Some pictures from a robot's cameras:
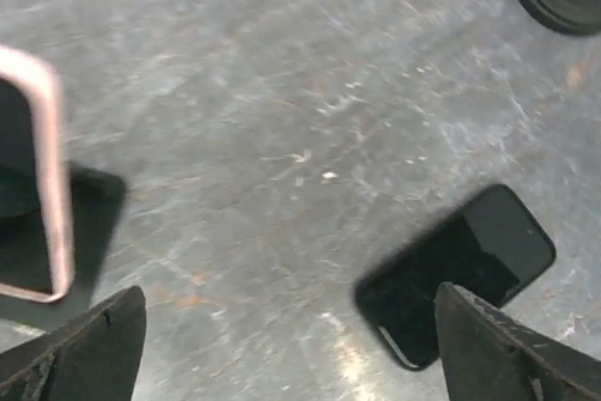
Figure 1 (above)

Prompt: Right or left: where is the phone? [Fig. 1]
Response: right

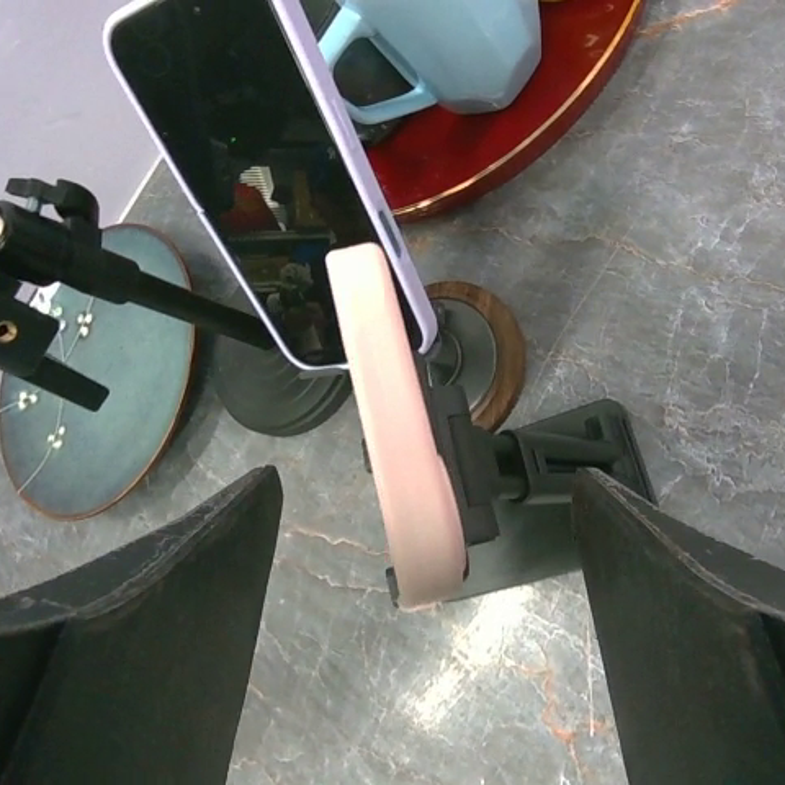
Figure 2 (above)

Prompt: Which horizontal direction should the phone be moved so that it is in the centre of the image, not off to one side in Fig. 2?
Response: right

